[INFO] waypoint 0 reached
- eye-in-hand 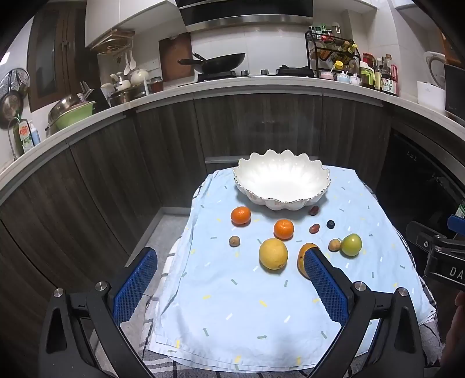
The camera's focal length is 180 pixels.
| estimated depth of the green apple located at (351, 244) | 29.2 centimetres. |
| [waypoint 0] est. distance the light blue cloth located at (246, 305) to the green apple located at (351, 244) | 23.5 centimetres. |
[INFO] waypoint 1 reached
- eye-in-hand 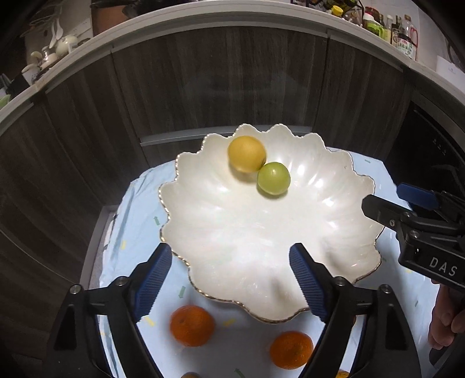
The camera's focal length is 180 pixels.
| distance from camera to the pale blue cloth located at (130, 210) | 26.0 centimetres. |
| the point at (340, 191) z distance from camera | 24.3 centimetres. |
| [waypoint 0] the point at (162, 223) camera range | 116.8 centimetres. |
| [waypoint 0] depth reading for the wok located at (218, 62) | 76.3 centimetres. |
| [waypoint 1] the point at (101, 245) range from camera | 72.8 centimetres. |
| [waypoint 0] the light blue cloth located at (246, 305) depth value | 26.4 centimetres. |
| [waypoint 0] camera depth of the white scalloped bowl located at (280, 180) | 56.4 centimetres. |
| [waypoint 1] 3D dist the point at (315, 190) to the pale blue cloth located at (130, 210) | 30.4 centimetres. |
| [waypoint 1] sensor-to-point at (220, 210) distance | 25.6 centimetres. |
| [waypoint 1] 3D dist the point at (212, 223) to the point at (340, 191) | 20.1 centimetres. |
